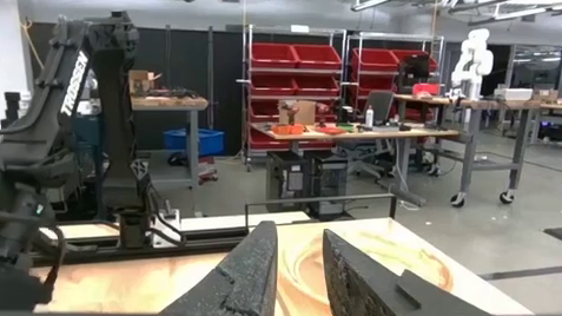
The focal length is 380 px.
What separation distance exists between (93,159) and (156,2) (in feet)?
10.253

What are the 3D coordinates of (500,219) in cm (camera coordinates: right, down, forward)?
(177.7, 50.6, 318.6)

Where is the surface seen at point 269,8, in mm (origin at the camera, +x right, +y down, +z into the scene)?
(-165, -1967, 5096)

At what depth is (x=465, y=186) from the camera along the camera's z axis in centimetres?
341.3

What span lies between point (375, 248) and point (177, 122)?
3.583 m

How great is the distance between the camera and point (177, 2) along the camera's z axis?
195.20 inches

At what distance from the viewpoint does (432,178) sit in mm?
4270

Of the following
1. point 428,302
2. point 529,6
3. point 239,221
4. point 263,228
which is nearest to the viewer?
point 428,302

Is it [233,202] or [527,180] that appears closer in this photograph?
[233,202]

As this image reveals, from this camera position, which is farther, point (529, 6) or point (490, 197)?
point (529, 6)

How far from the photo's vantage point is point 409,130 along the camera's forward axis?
3.338 meters

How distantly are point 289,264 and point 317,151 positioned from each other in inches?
113.38

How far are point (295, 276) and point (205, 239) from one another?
40.2 cm

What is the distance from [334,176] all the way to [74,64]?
2.758m

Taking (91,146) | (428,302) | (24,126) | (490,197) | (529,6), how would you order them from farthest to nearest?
(529,6) > (490,197) > (91,146) > (24,126) > (428,302)

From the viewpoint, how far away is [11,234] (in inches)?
13.47

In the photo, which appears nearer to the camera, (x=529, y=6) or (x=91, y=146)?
(x=91, y=146)

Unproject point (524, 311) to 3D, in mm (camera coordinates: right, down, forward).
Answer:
(196, 124, 314)

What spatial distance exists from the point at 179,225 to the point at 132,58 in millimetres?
339

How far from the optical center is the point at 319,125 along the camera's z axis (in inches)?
130.46

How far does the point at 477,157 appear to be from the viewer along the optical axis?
371.6cm

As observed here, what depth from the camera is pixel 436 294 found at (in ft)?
0.213

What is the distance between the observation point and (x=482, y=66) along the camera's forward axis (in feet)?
10.412
